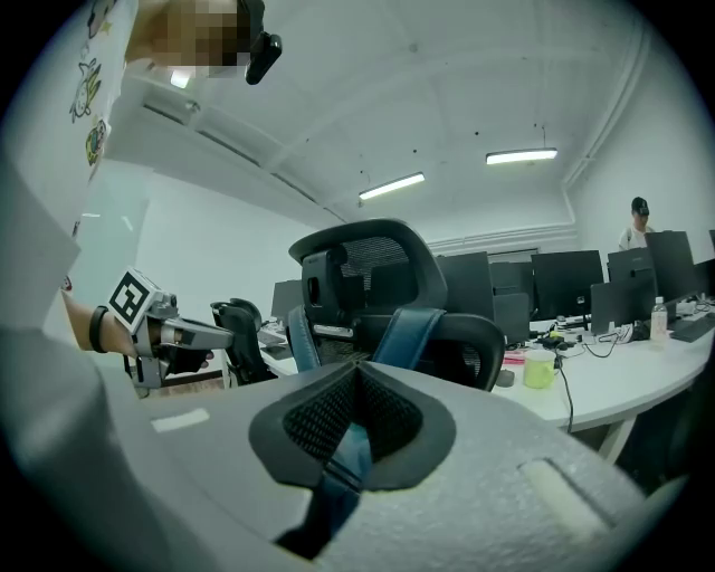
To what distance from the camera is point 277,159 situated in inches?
86.79

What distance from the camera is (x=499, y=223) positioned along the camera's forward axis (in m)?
2.474

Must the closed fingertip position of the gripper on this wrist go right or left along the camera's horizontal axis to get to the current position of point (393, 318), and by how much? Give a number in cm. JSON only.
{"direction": "right", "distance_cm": 5.8}

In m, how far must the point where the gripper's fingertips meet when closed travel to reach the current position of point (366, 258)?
0.207

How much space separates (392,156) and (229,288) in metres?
3.201

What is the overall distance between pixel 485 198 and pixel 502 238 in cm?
92.6

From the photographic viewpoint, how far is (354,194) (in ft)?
11.010

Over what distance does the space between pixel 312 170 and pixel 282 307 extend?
262.8 cm

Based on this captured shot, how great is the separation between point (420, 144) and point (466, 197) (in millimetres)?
1582

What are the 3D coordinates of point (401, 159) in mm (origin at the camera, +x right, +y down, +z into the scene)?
(721, -2058, 2418)

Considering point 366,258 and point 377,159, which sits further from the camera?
point 377,159

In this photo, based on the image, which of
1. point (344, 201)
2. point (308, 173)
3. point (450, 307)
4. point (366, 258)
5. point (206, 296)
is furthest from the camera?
point (344, 201)

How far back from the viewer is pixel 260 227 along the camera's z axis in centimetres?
242.0

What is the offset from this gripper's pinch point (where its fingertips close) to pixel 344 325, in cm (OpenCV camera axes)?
(-1.6, 2.0, 16.8)

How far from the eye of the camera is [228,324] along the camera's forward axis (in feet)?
2.269

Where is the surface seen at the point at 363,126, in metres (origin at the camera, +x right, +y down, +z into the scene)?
(0.070, -2.151, 1.848)

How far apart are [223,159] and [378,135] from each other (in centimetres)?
235.9

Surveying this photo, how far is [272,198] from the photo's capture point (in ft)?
8.509

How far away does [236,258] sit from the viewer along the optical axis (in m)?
2.081

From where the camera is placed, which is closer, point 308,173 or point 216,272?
point 216,272

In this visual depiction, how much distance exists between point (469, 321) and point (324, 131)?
285.2 centimetres

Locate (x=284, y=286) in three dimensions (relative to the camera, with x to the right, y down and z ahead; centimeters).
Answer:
(-64.0, 4.0, 138.3)

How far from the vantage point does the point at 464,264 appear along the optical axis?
1.977 ft

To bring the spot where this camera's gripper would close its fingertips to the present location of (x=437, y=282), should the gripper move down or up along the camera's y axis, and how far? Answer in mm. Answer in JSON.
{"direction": "up", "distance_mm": 53}

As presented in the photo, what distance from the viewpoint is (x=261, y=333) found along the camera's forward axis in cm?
114.9

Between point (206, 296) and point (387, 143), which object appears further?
point (387, 143)

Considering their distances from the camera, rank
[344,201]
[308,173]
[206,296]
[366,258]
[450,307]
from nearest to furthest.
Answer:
[366,258] → [450,307] → [206,296] → [308,173] → [344,201]
